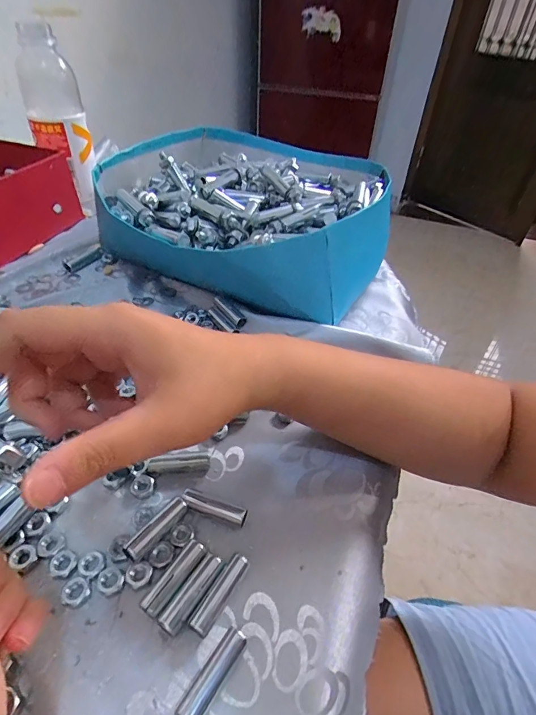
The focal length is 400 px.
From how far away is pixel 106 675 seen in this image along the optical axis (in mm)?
182

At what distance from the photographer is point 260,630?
0.197 meters

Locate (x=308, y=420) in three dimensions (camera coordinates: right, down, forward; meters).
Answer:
(0.025, 0.038, 0.241)

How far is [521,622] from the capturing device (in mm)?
322

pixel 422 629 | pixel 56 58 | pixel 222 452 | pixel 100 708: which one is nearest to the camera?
pixel 100 708

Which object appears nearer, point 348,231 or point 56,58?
point 348,231

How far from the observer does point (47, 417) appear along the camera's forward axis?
0.583ft

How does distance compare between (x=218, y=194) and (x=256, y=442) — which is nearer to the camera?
(x=256, y=442)

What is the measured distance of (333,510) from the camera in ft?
0.799

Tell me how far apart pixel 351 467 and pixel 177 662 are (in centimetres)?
14.5

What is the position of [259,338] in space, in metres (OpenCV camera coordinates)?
(-0.005, -0.011, 0.222)

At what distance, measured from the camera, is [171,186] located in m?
0.388

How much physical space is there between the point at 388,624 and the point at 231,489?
18.7 centimetres

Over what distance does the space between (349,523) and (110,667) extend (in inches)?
5.52

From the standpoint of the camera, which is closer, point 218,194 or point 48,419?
point 48,419

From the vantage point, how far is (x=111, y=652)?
0.188 m

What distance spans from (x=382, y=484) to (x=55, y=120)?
0.528 m

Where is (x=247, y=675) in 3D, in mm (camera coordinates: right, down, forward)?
(-10, 148, 185)

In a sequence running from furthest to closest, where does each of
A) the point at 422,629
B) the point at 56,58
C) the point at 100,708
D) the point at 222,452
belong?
the point at 56,58, the point at 422,629, the point at 222,452, the point at 100,708

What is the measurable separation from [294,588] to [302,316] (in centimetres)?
21.2

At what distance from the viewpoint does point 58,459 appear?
0.145 metres

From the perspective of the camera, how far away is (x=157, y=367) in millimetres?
169

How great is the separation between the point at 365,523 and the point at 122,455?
0.523 feet
